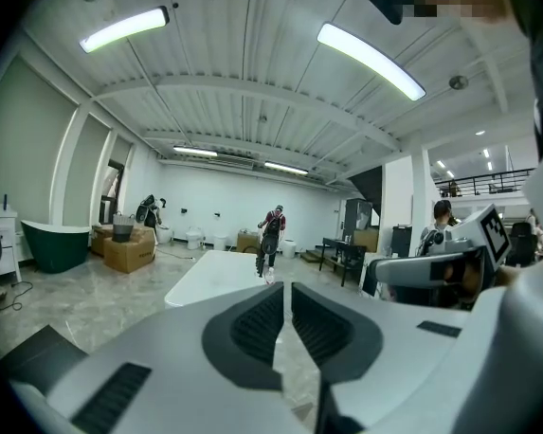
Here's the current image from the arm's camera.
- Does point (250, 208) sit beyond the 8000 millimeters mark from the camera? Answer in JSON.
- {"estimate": false}
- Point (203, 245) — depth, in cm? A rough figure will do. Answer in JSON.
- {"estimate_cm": 413}
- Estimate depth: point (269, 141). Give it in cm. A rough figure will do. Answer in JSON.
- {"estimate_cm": 307}
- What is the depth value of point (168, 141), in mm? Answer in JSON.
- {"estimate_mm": 3216}
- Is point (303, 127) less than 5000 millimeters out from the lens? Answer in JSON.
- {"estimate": true}
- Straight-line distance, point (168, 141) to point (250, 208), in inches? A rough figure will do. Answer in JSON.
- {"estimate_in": 124}
